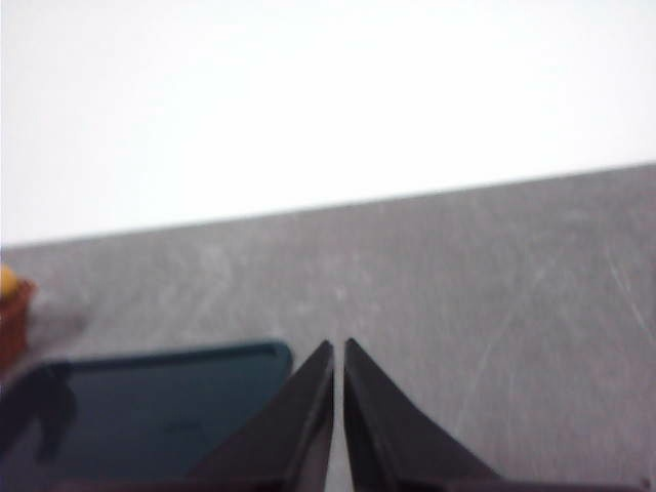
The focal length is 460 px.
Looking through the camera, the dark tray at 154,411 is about 381mm away.
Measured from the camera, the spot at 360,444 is 93mm away.
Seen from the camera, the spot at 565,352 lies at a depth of 374mm.
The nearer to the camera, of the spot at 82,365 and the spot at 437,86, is the spot at 82,365.
